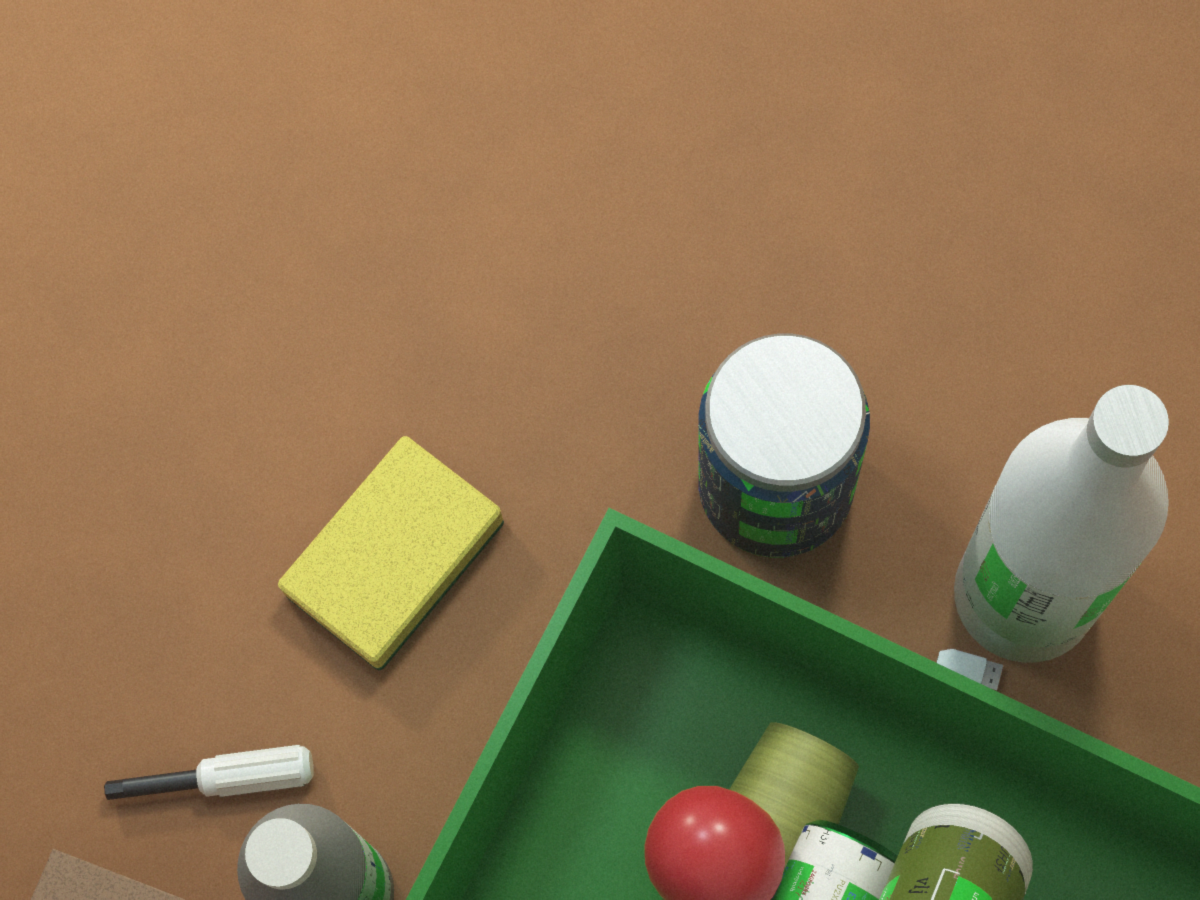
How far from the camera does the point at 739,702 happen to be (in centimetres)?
117.8

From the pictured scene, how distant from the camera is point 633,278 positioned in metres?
1.254

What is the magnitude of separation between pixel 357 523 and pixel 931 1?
45.1 cm

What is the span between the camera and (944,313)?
1.240 m

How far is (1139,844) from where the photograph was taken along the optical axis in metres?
1.148

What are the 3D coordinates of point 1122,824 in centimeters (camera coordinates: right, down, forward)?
(26.9, 19.3, 115.2)

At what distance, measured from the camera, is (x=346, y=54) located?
130.2 centimetres

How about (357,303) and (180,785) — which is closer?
(180,785)

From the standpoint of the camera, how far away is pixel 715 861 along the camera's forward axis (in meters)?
1.025

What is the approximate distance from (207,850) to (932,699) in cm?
38.5

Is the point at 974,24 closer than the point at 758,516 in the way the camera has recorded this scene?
No

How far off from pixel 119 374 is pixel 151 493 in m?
0.073

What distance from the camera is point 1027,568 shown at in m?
1.023

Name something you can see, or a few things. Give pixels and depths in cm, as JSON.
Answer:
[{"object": "jar", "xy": [781, 444], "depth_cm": 108.1}, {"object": "bottle", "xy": [310, 859], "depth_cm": 99.2}]

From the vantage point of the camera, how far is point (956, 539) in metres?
1.202

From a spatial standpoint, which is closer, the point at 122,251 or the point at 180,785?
the point at 180,785

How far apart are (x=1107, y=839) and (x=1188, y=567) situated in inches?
6.04

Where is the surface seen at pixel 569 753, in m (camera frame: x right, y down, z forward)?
(-0.016, 0.159, 1.174)
